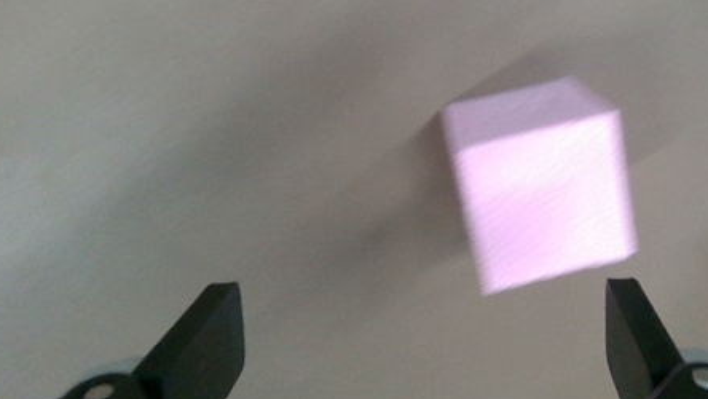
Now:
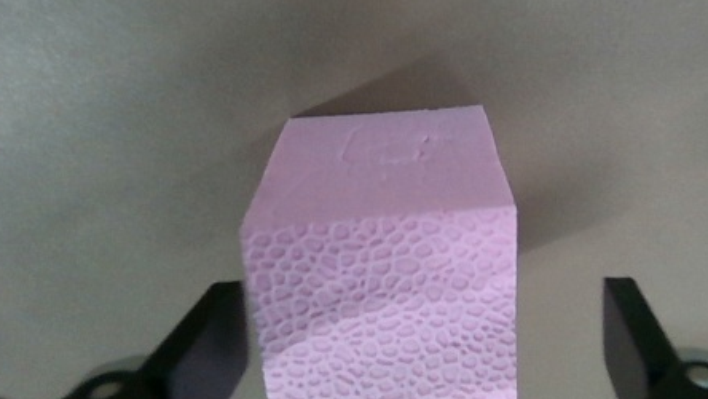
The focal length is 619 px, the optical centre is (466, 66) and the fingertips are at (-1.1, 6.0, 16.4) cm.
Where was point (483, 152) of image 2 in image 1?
[582, 94]
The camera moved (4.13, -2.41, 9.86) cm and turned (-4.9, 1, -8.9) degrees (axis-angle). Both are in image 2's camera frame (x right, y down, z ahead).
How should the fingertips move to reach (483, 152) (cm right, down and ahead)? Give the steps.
In image 1: (582, 94)
Lens distortion: small
Without the rotation = (582, 94) rotated by (4.9, -1, 8.9) degrees = (569, 58)
Disparity in y = 58 − 152 = -94 px
Pixels from centre = 58 − 66 = -8 px
Depth = (focal length × move down − pixels from centre × move ahead) / disparity = (619 × (-2.41) − (-8) × 9.86) / (-94) = (-1491.79 − (-78.88)) / (-94) = -1412.91 / (-94) = 15.0 cm
Right of the camera = (x − centre x) × depth / focal length = (483 − 466) × 15.0 / 619 = 0.4 cm
Down from the camera = (y − centre y) × depth / focal length = (152 − 66) × 15.0 / 619 = 2.1 cm
From the fingertips = (right, down, depth) − fingertips = (0.4, 2.1, 15.0) − (-1.1, 6.0, 16.4) = (1.5, -3.9, -1.4) cm
Between the fingers? no
